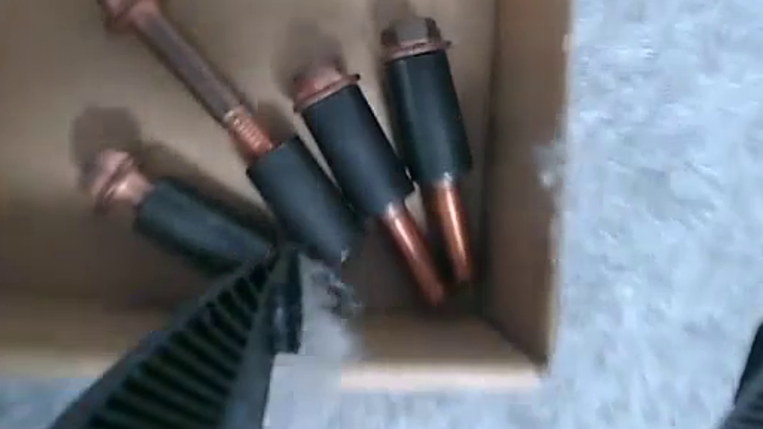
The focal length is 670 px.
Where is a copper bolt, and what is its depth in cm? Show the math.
Position in the image: (114, 180)
Endpoints: (96, 157), (131, 207)
Size in pixels = √((131 − 96)² + (207 − 157)²) = 61 px
Real size ≈ 1.7 cm
Distance = focal length × real size ÷ size in pixels = 670 × 1.7 ÷ 61 = 18.7 cm
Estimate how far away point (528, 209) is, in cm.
16.7
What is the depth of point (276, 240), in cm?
18.5
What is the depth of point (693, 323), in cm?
20.5
